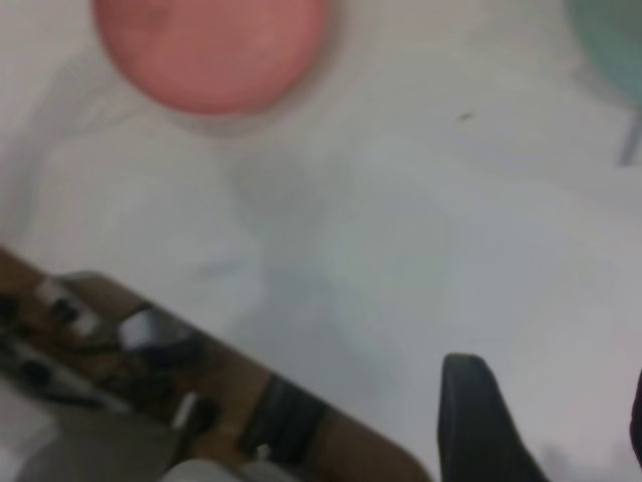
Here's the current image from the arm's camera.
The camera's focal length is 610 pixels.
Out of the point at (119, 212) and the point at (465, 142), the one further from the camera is the point at (119, 212).
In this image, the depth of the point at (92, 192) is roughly 582 mm.
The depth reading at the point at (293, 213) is 497 mm.
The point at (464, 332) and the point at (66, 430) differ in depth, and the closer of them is the point at (464, 332).
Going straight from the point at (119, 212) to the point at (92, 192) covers 42 mm.
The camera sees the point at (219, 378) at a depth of 1540 mm.
